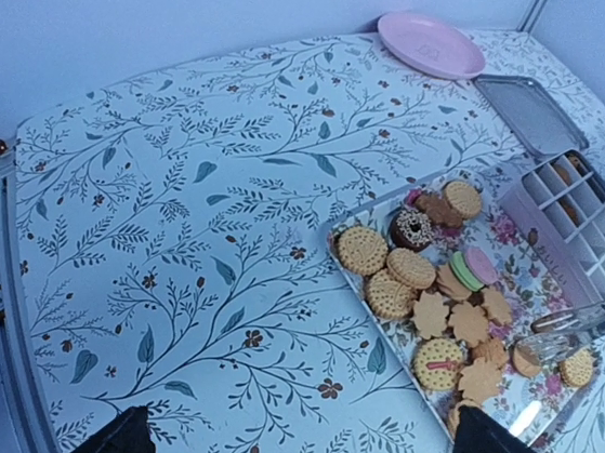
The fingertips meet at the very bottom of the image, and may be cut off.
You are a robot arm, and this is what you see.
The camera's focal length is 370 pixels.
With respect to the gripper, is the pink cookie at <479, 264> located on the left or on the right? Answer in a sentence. With the gripper as reference, the pink cookie at <479, 264> sits to the right.
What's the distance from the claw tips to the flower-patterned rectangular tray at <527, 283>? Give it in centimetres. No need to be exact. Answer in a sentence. The gap from the gripper tips to the flower-patterned rectangular tray at <527, 283> is around 36 centimetres.
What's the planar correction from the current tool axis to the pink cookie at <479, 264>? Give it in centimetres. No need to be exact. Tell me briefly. Shift 17 centimetres right and 7 centimetres down.
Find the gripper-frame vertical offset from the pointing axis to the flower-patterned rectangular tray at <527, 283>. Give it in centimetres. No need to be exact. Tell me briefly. Shift 10 centimetres down.
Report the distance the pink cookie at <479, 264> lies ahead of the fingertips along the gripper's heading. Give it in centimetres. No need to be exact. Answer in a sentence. The forward offset of the pink cookie at <479, 264> from the gripper's fingertips along the gripper's pointing direction is 23 centimetres.
